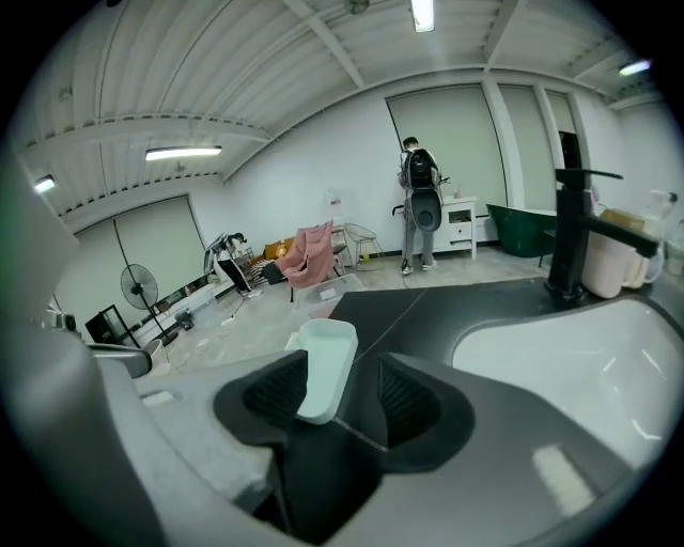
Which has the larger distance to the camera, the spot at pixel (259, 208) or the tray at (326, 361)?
The spot at pixel (259, 208)

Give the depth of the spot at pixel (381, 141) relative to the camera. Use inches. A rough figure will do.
Approximately 80 inches

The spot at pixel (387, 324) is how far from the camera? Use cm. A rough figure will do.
Approximately 23 centimetres

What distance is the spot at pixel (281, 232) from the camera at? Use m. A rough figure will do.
Approximately 3.36 metres

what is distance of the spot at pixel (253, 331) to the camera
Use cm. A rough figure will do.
Approximately 165 centimetres

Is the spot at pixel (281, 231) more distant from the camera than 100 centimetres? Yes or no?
Yes

